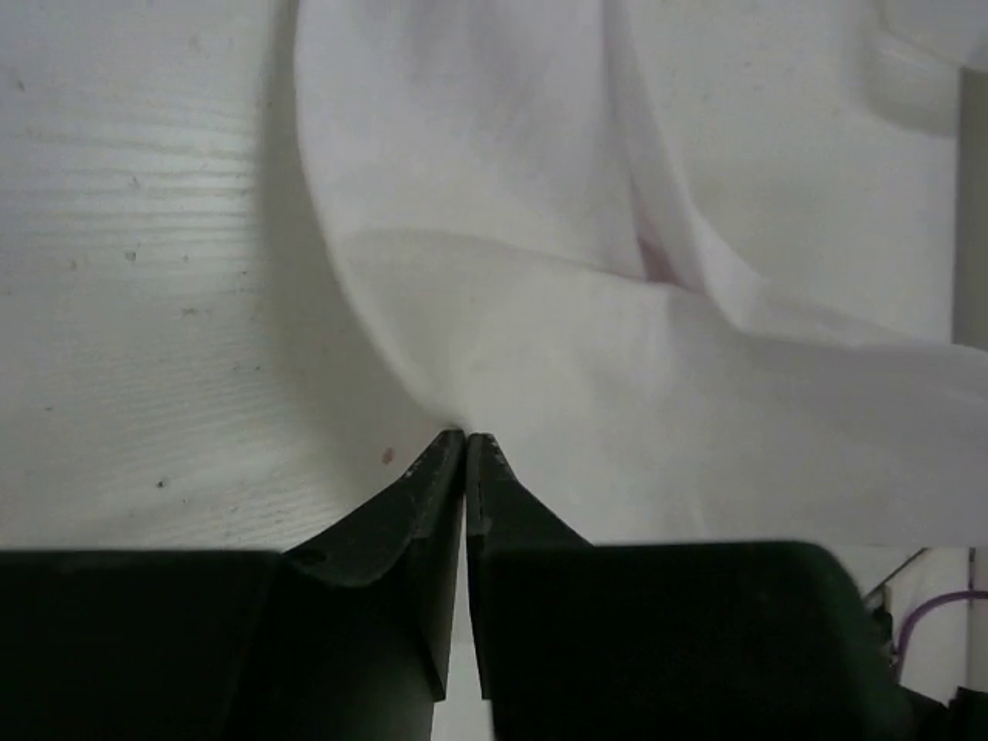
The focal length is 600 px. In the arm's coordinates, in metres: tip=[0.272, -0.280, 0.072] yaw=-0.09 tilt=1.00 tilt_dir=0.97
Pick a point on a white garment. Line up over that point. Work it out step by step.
White garment: pixel (649, 355)
Going straight down, the gripper lands at: (350, 420)
Error right in the picture ≈ 0.136 m
Error up in the picture ≈ 0.019 m
Picture right, in the arm's axes = (cos(yaw), sin(yaw)) = (cos(-0.09), sin(-0.09)) = (0.996, -0.090)
Picture up, in the arm's axes = (-sin(yaw), cos(yaw)) = (0.090, 0.996)
Move = error right × picture right + error up × picture up = 0.136 × (0.996, -0.090) + 0.019 × (0.090, 0.996) = (0.137, 0.007) m
Goal = tip + move = (0.272, -0.280) + (0.137, 0.007) = (0.409, -0.273) m
Length of the move = √(0.137² + 0.007²) = 0.137 m
Lined up before the move (within 0.02 m)? 0.137 ≥ 0.02, so no
